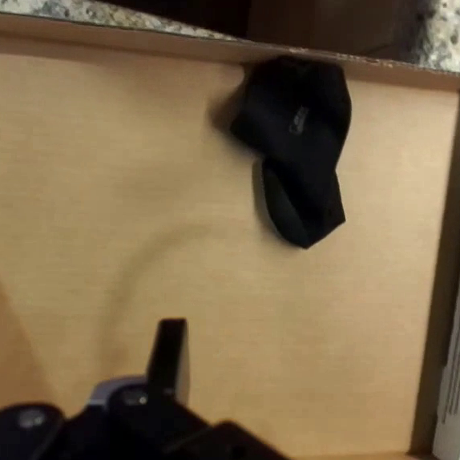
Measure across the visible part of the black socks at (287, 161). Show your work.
Actual size: about 13.0 cm
Opposite edges: (283, 239), (294, 57)
Size in pixels = sqrt((294 - 283)^2 + (239 - 57)^2) = 182 px
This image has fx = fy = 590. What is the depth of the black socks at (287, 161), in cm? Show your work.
Depth = focal length * actual size / size in pixels = 590 * 13.0 / 182 = 42.1 cm
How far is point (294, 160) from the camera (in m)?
0.423
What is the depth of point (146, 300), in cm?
44.0
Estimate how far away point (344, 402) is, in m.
0.498
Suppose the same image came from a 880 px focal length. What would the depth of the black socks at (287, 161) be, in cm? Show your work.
Depth = focal length * actual size / size in pixels = 880 * 13.0 / 182 = 62.9 cm
